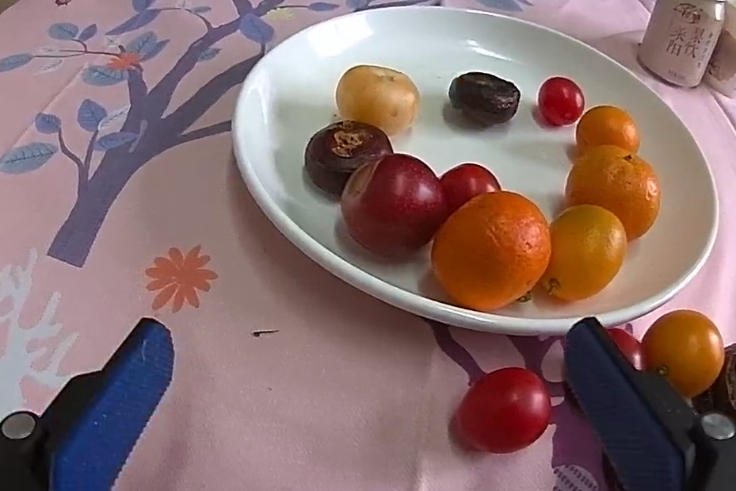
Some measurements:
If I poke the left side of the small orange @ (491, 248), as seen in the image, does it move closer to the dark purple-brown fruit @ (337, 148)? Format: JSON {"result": "no"}
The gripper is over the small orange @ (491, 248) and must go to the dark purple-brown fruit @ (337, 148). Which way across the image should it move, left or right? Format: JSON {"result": "left"}
